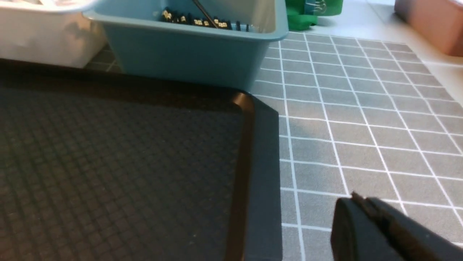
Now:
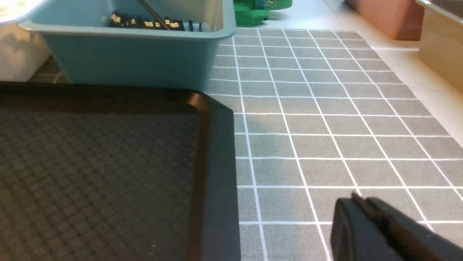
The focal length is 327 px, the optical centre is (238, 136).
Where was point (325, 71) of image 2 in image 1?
[372, 81]
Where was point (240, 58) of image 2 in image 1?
[285, 61]
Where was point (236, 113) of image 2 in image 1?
[280, 115]
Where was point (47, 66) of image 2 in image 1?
[101, 55]
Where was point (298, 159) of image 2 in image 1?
[341, 167]
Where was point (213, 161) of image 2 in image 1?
[258, 160]
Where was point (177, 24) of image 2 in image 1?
[225, 24]
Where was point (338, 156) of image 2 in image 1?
[382, 168]
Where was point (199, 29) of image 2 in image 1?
[247, 31]
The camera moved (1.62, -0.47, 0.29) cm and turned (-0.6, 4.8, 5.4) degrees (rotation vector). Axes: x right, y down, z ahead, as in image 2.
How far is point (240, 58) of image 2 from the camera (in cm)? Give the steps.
In image 1: (285, 61)
Lens distortion: small
Corrected for the turn = (285, 61) rotated by (0.6, -4.8, -5.4) degrees = (250, 55)
Parallax in x = 250 - 240 = 10 px
Pixels from centre = 250 - 238 = 12 px
Depth = (focal length * move right - pixels from centre * move ahead) / parallax = (327 * 1.62 - 12 * 0.29) / 10 = (529.74 - 3.48) / 10 = 526.26 / 10 = 52.6 cm
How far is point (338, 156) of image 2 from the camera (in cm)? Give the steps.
In image 1: (382, 168)
Lens distortion: small
Corrected for the turn = (382, 168) rotated by (0.6, -4.8, -5.4) degrees = (352, 152)
Parallax in x = 352 - 338 = 14 px
Pixels from centre = 352 - 238 = 114 px
Depth = (focal length * move right - pixels from centre * move ahead) / parallax = (327 * 1.62 - 114 * 0.29) / 14 = (529.74 - 33.06) / 14 = 496.68 / 14 = 35.5 cm
